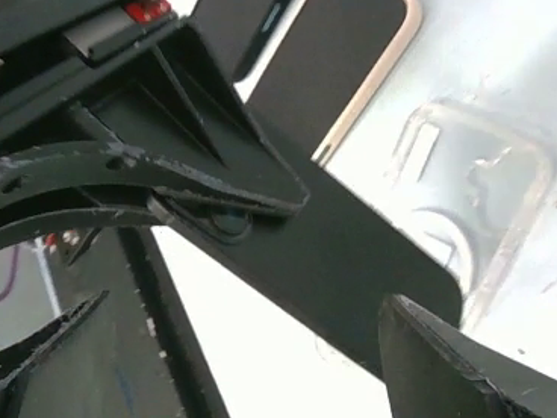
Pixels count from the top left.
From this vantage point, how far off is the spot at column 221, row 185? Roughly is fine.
Approximately 20 cm.

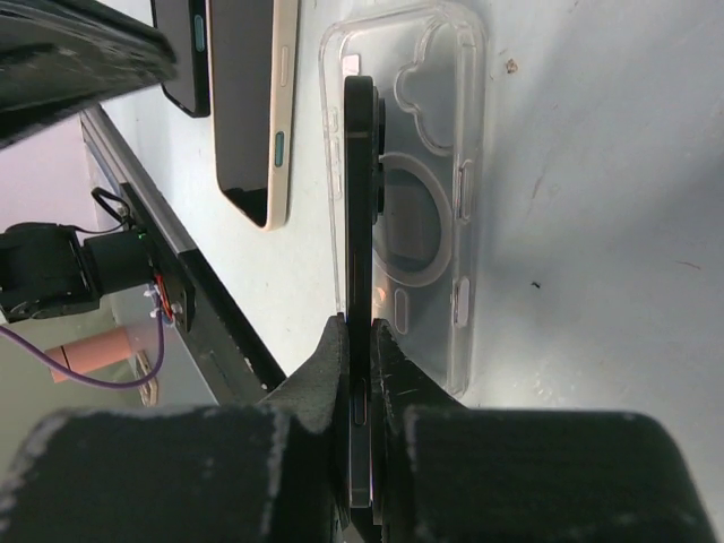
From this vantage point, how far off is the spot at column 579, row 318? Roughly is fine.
Approximately 13 cm.

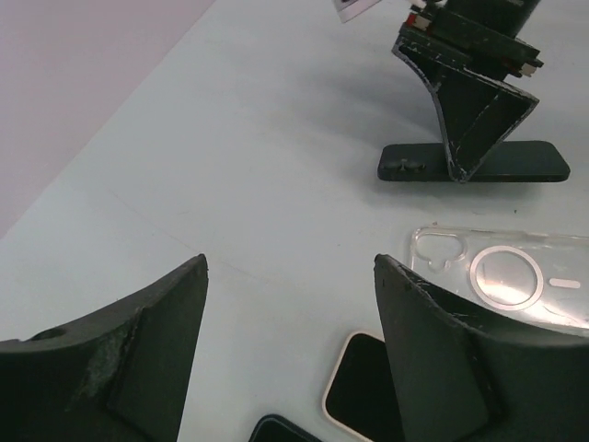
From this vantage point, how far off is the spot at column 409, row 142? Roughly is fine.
Approximately 37 cm.

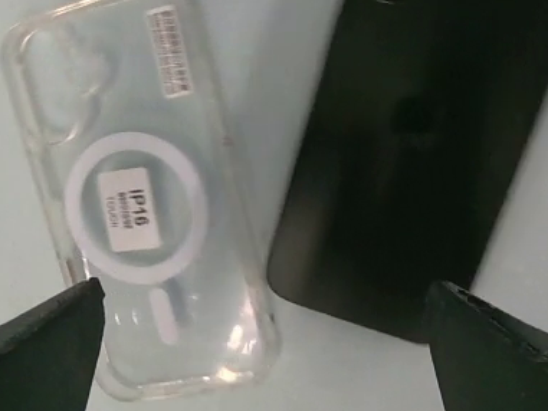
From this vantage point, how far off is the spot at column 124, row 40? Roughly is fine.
Approximately 20 cm.

